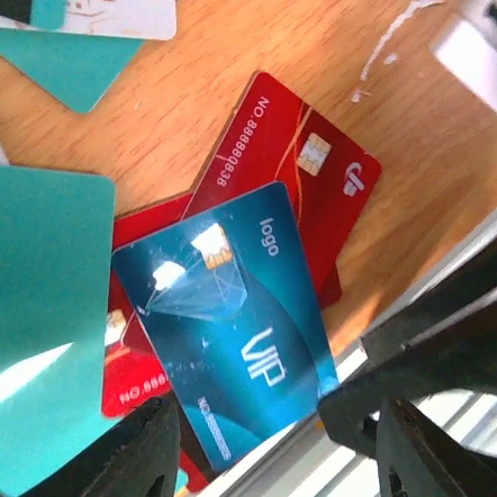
Question: The blue card @ (x=217, y=286) width? Tell me briefly.
Answer: Somewhere near 53 millimetres.

